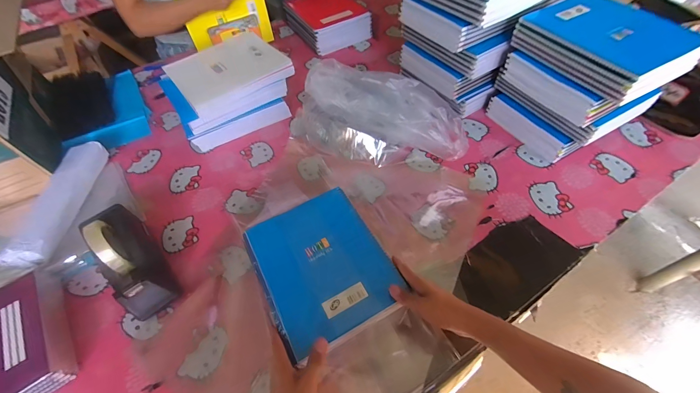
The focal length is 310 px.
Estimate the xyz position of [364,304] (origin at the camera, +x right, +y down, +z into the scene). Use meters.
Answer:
(0.023, 0.170, 0.481)

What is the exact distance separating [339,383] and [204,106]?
2.094 feet

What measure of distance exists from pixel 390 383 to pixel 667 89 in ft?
3.12

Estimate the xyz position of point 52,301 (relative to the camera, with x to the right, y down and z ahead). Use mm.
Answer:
(-524, 184, 539)

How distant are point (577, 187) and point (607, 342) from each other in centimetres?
112.7

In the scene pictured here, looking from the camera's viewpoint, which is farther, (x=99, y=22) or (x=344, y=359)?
(x=99, y=22)

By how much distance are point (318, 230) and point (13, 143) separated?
0.69 meters

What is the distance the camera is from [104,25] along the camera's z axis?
5.708 ft

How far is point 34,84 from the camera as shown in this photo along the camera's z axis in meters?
0.88

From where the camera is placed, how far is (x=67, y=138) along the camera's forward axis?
2.743ft

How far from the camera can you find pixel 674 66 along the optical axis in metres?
0.62

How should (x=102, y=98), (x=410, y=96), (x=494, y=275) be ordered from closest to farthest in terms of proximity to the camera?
(x=494, y=275), (x=410, y=96), (x=102, y=98)

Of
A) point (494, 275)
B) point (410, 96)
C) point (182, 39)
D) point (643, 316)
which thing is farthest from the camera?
point (643, 316)

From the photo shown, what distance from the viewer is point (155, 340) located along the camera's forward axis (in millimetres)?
524

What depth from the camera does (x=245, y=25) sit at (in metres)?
1.01

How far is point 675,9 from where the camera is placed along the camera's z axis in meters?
0.99

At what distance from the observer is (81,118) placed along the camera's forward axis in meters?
0.89

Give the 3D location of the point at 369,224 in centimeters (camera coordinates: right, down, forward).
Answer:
(4.0, 5.9, 64.2)

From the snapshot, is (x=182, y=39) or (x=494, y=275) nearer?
(x=494, y=275)

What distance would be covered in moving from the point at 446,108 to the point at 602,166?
37.8 cm

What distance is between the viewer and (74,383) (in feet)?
1.63

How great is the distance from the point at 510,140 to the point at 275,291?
0.65 metres

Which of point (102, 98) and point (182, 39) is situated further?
point (182, 39)
